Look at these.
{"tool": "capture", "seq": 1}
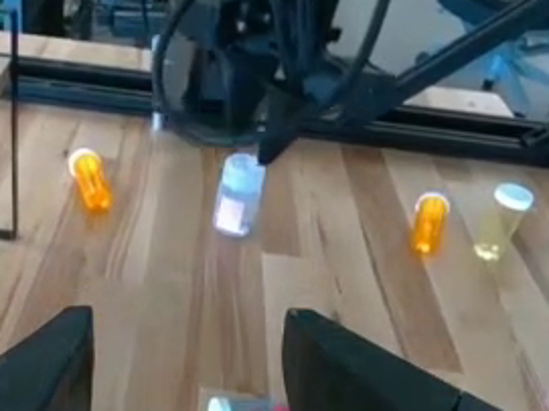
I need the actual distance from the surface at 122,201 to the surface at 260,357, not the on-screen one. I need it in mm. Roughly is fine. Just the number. 195
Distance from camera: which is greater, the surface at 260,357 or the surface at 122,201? surface at 122,201
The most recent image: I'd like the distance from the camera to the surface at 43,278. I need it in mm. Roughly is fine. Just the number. 453
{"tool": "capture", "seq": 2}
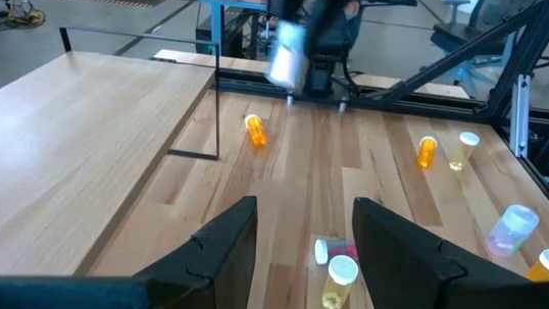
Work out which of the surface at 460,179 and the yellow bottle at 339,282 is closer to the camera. yellow bottle at 339,282
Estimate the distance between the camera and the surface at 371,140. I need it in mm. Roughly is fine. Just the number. 594
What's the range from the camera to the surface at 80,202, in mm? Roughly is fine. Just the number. 232
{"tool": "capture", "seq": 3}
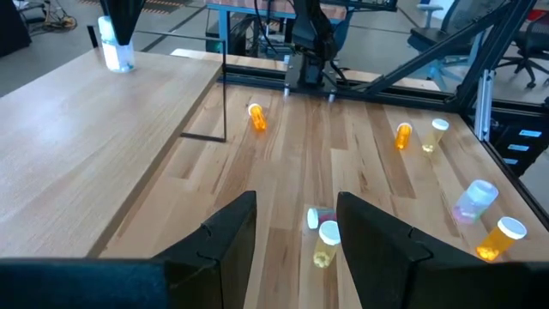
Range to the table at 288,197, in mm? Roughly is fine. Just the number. 418
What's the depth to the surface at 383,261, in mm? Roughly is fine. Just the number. 72
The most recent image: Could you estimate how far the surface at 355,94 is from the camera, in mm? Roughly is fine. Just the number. 667
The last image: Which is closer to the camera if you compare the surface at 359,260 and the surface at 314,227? surface at 359,260
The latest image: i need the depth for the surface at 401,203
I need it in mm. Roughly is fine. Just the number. 426
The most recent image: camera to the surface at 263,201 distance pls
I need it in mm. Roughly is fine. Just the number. 408
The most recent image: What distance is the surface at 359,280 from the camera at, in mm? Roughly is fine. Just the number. 85
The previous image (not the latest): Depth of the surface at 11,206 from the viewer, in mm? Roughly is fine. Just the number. 223
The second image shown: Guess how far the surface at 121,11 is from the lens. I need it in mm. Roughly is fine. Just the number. 3831
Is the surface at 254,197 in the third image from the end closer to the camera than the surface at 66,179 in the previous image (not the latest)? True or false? False.
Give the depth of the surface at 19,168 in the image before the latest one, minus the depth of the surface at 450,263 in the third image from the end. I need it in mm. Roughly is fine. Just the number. -322
